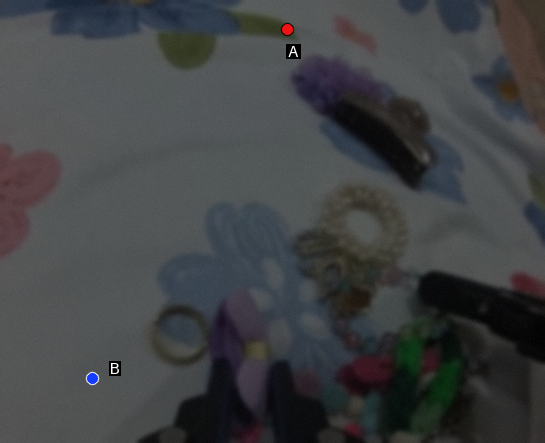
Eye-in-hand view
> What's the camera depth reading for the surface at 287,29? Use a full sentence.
Seen from the camera, the surface at 287,29 lies at a depth of 14 inches.
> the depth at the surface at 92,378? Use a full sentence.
Seen from the camera, the surface at 92,378 lies at a depth of 4 inches.
